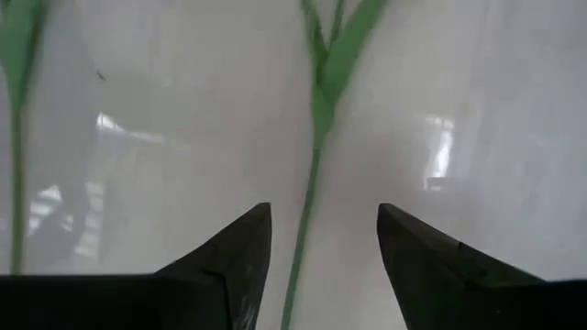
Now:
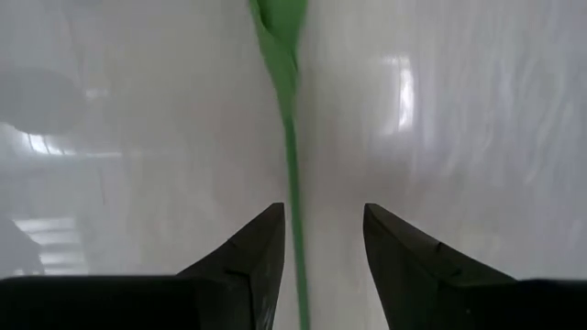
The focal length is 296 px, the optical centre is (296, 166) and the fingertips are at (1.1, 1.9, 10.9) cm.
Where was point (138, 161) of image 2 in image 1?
[175, 150]
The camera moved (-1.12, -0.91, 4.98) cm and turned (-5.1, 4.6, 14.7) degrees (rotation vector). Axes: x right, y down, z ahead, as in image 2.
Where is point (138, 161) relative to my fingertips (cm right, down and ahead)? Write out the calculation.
In image 1: (175, 150)
Lens distortion: small
Without the rotation = (175, 150) rotated by (5.1, -4.6, -14.7) degrees = (142, 158)
Shift in x = 142 - 138 = 4 px, too small to triangulate
Estimated depth: about 13.3 cm
Right of the camera = (x - centre x) * depth / focal length = (138 - 296) * 13.3 / 296 = -7.1 cm
Down from the camera = (y - centre y) * depth / focal length = (161 - 166) * 13.3 / 296 = -0.2 cm
Offset = (right, down, depth) - fingertips = (-7.1, -0.2, 13.3) - (1.1, 1.9, 10.9) = (-8.2, -2.1, 2.4) cm
If I closed now, would that point be between the fingertips? no
